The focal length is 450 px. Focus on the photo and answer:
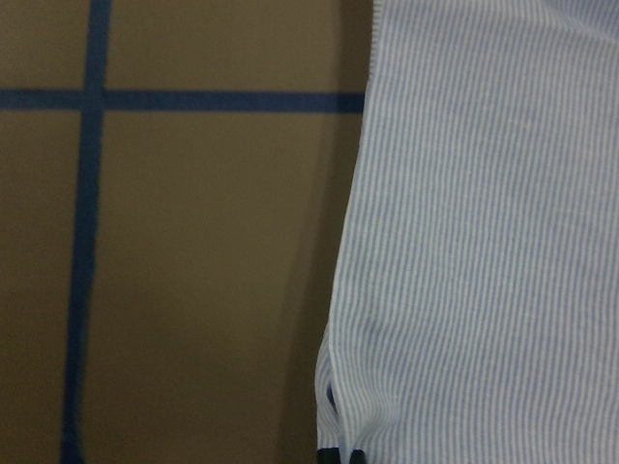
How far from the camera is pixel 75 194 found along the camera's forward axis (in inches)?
7.80

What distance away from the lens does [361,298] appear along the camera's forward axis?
0.18 metres

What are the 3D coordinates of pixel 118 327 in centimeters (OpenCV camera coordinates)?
(-8.1, 3.9, 18.9)

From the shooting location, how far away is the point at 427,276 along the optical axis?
0.620 ft

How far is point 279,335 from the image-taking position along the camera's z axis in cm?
19.0

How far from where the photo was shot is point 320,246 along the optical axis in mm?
197

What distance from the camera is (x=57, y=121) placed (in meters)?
0.20

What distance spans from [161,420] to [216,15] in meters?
0.18

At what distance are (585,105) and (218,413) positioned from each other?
0.701ft

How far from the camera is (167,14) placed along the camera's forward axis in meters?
0.21

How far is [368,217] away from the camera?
192 millimetres

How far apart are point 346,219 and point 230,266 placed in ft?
0.18

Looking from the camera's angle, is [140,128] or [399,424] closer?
[399,424]

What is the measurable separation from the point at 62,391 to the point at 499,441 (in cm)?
17.9

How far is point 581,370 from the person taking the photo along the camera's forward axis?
0.19 m

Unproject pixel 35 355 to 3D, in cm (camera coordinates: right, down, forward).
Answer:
(-11.4, 5.0, 18.6)

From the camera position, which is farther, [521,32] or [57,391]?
[521,32]

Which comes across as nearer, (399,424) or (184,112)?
(399,424)

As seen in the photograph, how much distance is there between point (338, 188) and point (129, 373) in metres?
0.12

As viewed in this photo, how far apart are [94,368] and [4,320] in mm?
43

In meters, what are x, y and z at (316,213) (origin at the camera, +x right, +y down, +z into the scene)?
(0.003, -0.010, 0.199)
